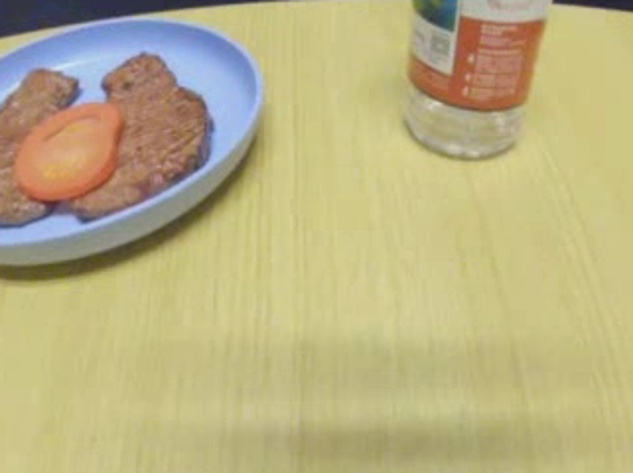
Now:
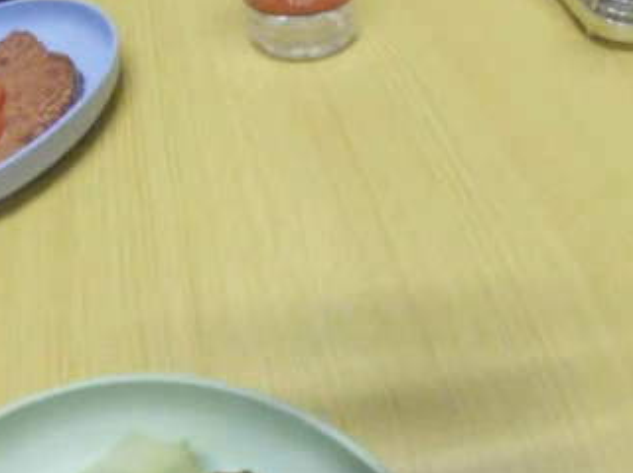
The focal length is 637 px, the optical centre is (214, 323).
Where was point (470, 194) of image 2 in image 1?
[605, 343]
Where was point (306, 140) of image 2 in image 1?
[448, 248]
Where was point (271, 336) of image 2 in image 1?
[374, 471]
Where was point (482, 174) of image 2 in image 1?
[620, 321]
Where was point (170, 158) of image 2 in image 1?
[298, 238]
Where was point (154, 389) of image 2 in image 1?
out of view
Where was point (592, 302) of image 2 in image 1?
out of view
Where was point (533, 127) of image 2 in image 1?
out of view
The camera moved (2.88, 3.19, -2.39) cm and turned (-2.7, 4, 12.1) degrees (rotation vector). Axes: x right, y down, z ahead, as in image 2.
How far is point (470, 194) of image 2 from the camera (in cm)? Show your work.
In image 1: (605, 343)
Lens distortion: too large to triangulate
Depth ≈ 25.9 cm
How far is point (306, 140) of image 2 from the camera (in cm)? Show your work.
In image 1: (448, 248)
Lens distortion: too large to triangulate
Depth ≈ 29.4 cm
